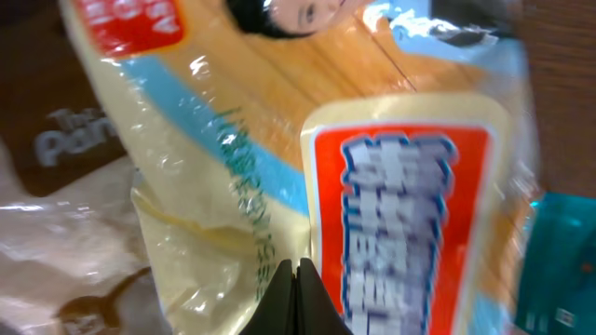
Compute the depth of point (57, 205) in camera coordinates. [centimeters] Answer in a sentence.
The distance between the lens and point (57, 205) is 10.2 centimeters.
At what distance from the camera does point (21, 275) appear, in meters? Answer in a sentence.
Point (21, 275) lies at roughly 0.106 meters from the camera.
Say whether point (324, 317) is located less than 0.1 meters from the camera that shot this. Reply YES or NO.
YES
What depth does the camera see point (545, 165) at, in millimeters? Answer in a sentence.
Measured from the camera, point (545, 165) is 181 millimeters away.
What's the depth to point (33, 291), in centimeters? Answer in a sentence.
The camera is separated from point (33, 291) by 10.8 centimeters.
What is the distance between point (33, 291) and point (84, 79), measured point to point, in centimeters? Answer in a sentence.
A string stretched from point (33, 291) to point (84, 79) would measure 7.9 centimeters.
